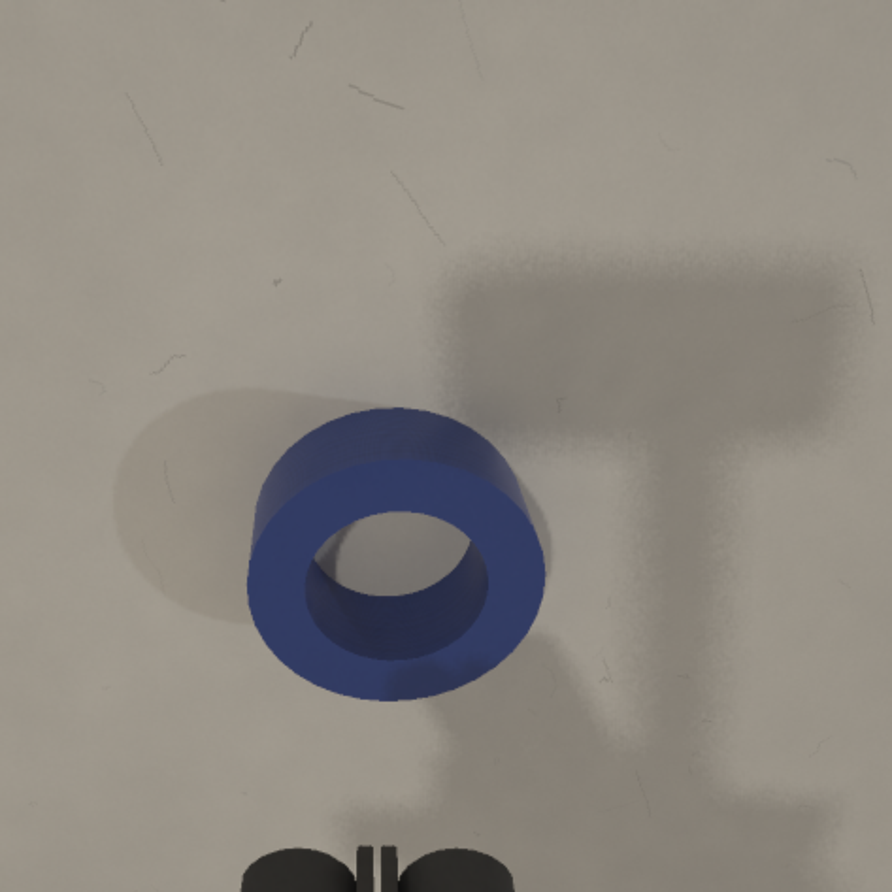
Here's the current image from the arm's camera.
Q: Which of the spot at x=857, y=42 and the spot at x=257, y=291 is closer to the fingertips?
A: The spot at x=257, y=291 is closer.
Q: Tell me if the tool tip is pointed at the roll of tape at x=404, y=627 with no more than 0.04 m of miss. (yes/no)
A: yes
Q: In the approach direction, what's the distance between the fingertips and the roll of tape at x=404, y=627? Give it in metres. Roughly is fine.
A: 0.07 m more.
